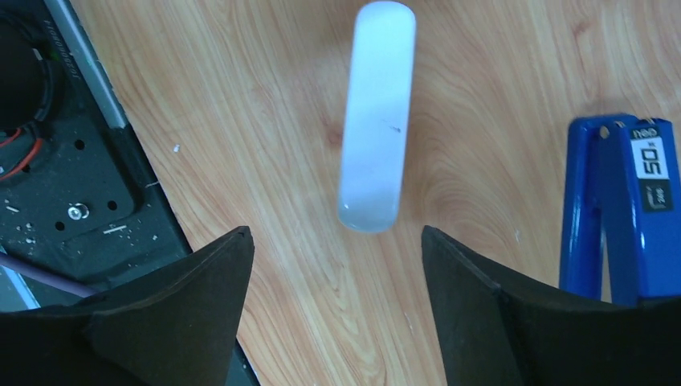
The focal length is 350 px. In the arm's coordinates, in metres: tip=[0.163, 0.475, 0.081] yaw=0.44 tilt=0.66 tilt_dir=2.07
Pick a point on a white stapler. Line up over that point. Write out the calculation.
White stapler: pixel (376, 121)
Where the gripper would land: (342, 197)
Error right in the picture ≈ 0.018 m
Error up in the picture ≈ 0.047 m
Picture right, in the arm's axes = (cos(yaw), sin(yaw)) = (cos(0.44), sin(0.44)) = (0.905, 0.426)
Picture up, in the arm's axes = (-sin(yaw), cos(yaw)) = (-0.426, 0.905)
Move = error right × picture right + error up × picture up = 0.018 × (0.905, 0.426) + 0.047 × (-0.426, 0.905) = (-0.004, 0.050) m
Goal = tip + move = (0.163, 0.475) + (-0.004, 0.050) = (0.159, 0.525) m
Length of the move = √((-0.004)² + 0.050²) = 0.050 m
Lined up before the move (within 0.02 m)? 0.050 ≥ 0.02, so no
